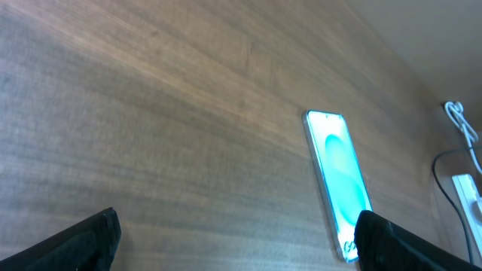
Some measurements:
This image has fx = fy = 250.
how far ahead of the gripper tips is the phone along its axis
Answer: 13.8 cm
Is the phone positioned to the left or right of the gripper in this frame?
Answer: right
